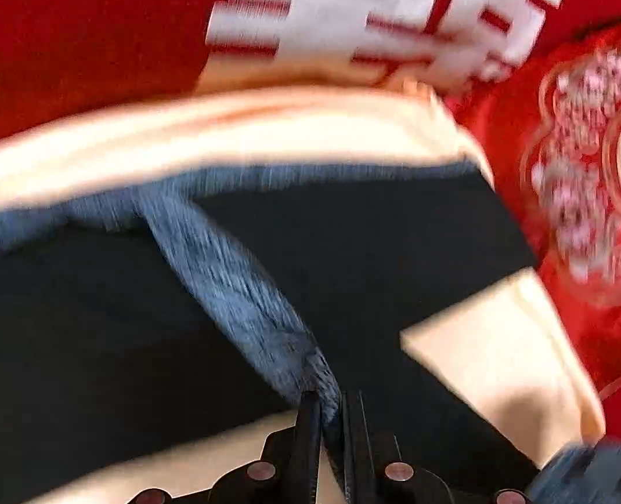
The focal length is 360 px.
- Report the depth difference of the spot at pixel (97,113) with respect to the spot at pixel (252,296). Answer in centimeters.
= 6.2
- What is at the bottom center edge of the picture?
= It is a black gripper with two narrow fingers.
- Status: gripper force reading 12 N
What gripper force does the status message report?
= The reported gripper force is 12 N.
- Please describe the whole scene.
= A black piece of fabric with blue-gray parts lies on peach-colored cloth, with a black gripper reaching in from below. Around it is red fabric, with a white pattern at the top and a pale floral design on the right.
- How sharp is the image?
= Fairly blurry, especially the fabrics.
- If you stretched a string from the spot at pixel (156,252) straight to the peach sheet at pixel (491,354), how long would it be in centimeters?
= 28.3
